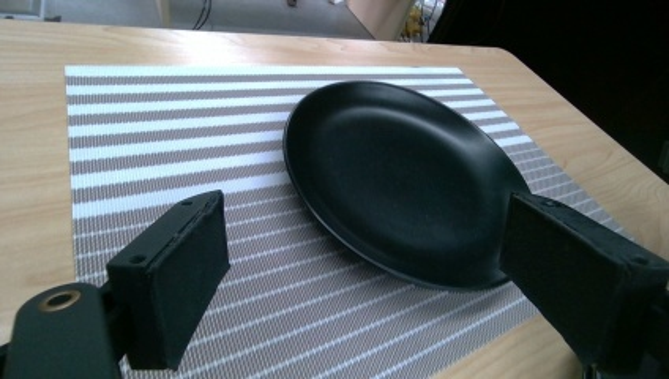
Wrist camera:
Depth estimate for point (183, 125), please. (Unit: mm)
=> I'd estimate 260mm.
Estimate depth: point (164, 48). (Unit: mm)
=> The depth is 314mm.
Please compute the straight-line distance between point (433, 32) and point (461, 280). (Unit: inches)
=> Estimated: 54.8in.
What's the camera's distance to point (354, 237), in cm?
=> Roughly 22.3cm from the viewpoint.
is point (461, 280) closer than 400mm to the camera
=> Yes.
